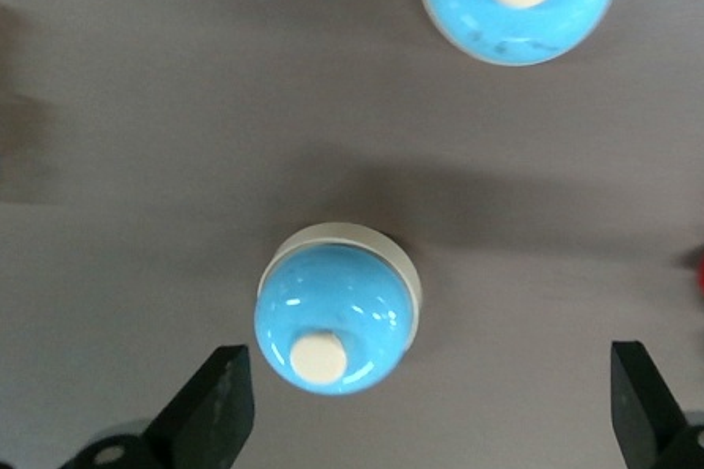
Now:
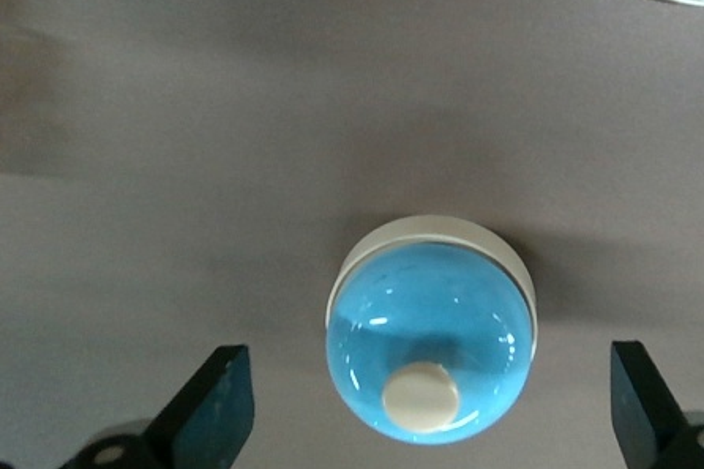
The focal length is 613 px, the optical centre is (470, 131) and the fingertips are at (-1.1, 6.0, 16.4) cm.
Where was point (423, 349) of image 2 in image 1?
[321, 322]
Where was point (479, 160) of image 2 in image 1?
[365, 180]
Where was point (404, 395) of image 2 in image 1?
[308, 356]
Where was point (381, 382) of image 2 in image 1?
[291, 347]
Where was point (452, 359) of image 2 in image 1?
[343, 329]
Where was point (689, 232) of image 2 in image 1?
[528, 228]
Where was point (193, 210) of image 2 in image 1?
[153, 225]
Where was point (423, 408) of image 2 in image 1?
[321, 365]
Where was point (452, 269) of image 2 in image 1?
[345, 263]
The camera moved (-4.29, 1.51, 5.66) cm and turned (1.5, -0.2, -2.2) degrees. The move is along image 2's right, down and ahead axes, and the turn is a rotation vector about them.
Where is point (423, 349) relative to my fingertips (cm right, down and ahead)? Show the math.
In image 1: (321, 322)
Lens distortion: small
Corrected for the turn = (321, 322) rotated by (-1.5, 0.2, 2.2) degrees = (314, 334)
Disparity in x = 314 − 423 = -109 px
Pixels from centre = 314 − 470 = -156 px
Depth = (focal length × move right − pixels from centre × move ahead) ÷ disparity = (613 × (-4.29) − (-156) × 5.66) ÷ (-109) = (-2629.77 − (-882.96)) ÷ (-109) = -1746.81 ÷ (-109) = 16.0 cm
Right of the camera = (x − centre x) × depth ÷ focal length = (423 − 470) × 16.0 ÷ 613 = -1.2 cm
Down from the camera = (y − centre y) × depth ÷ focal length = (349 − 131) × 16.0 ÷ 613 = 5.7 cm
From the fingertips = (right, down, depth) − fingertips = (-1.2, 5.7, 16.0) − (-1.1, 6.0, 16.4) = (-0.1, -0.3, -0.4) cm
Between the fingers? yes
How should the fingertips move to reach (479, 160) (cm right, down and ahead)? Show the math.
In image 1: (365, 180)
Lens distortion: small
Corrected for the turn = (365, 180) rotated by (-1.5, 0.2, 2.2) degrees = (365, 192)
Disparity in x = 365 − 479 = -114 px
Pixels from centre = 365 − 470 = -105 px
Depth = (focal length × move right − pixels from centre × move ahead) ÷ disparity = (613 × (-4.29) − (-105) × 5.66) ÷ (-114) = (-2629.77 − (-594.3)) ÷ (-114) = -2035.47 ÷ (-114) = 17.9 cm
Right of the camera = (x − centre x) × depth ÷ focal length = (479 − 470) × 17.9 ÷ 613 = 0.3 cm
Down from the camera = (y − centre y) × depth ÷ focal length = (160 − 131) × 17.9 ÷ 613 = 0.8 cm
From the fingertips = (right, down, depth) − fingertips = (0.3, 0.8, 17.9) − (-1.1, 6.0, 16.4) = (1.4, -5.2, 1.5) cm
Between the fingers? no
